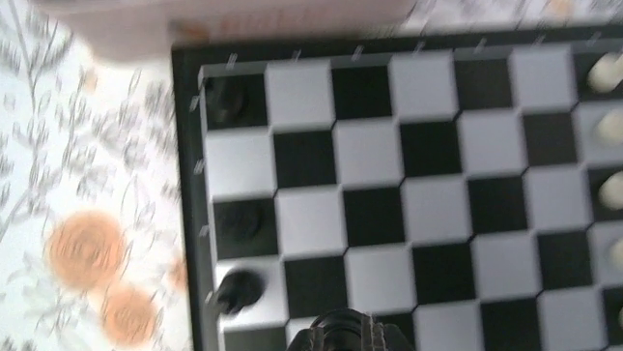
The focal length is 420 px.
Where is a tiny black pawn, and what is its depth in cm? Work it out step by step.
Pixel: (241, 288)
Endpoints: (216, 301), (261, 277)
Size in pixels = √((261 − 216)² + (301 − 277)²) = 51 px
Actual size ≈ 2.3 cm
Distance = focal length × actual size / size in pixels = 420 × 2.3 / 51 = 18.9 cm
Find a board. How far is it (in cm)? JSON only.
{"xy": [415, 160], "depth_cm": 21.0}
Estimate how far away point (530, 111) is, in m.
0.216
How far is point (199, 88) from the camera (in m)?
0.205
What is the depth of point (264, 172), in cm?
20.5
